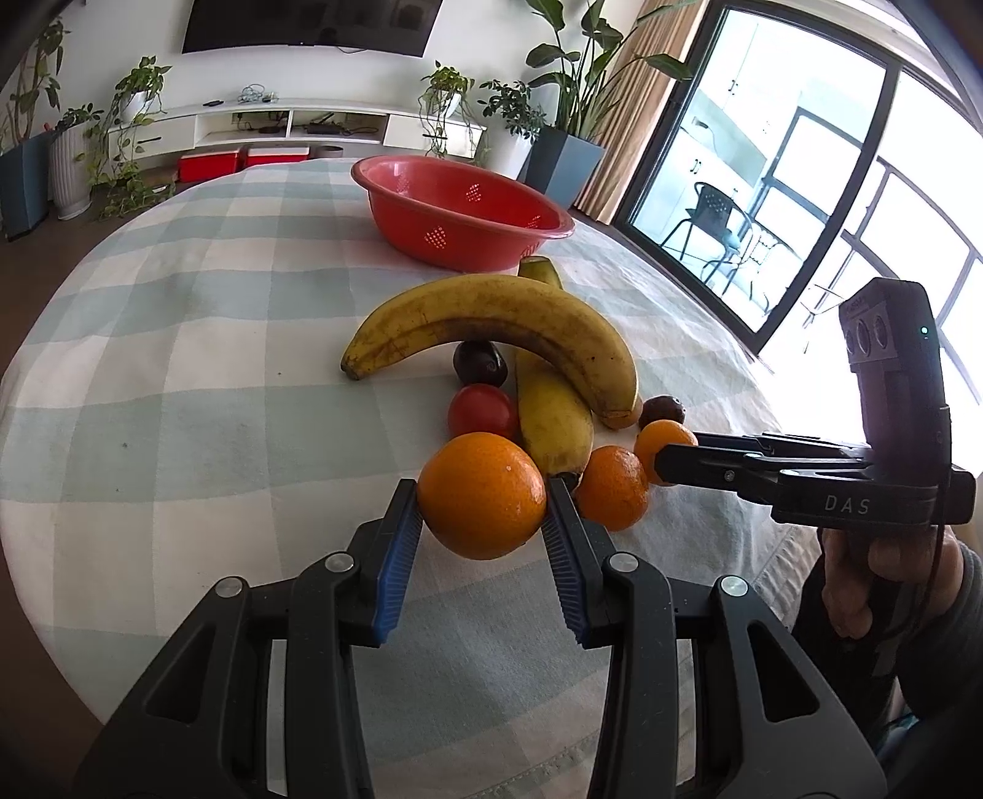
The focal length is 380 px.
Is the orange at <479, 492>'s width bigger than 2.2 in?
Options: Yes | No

No

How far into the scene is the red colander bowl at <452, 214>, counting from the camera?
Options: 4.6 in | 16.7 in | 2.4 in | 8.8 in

8.8 in

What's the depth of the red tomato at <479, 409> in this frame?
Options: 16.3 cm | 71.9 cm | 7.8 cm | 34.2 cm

16.3 cm

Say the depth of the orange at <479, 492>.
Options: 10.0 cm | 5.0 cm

10.0 cm

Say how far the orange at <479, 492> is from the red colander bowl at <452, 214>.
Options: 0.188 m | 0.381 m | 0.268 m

0.188 m

